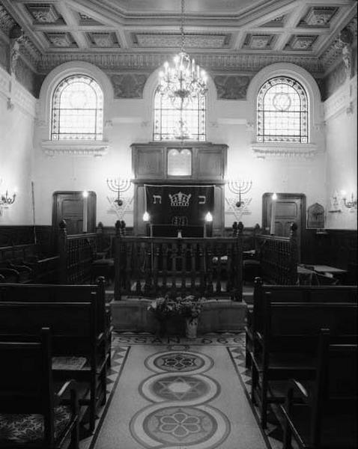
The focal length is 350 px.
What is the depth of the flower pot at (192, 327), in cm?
522.7
